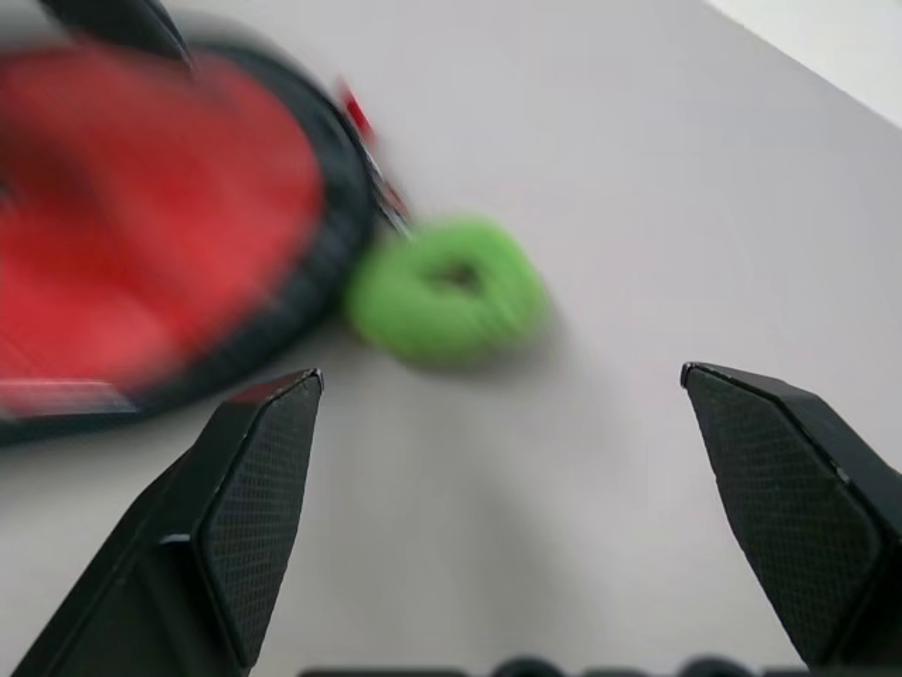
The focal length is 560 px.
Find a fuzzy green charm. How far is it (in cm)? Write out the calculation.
Pixel: (446, 295)
Endpoints: (353, 327), (529, 262)
Size in pixels = √((529 − 353)² + (327 − 262)²) = 188 px
Physical size ≈ 6.1 cm
Distance = focal length × physical size ÷ size in pixels = 560 × 6.1 ÷ 188 = 18.2 cm
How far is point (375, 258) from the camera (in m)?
0.189
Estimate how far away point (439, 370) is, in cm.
18.0
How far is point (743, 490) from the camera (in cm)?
8.4
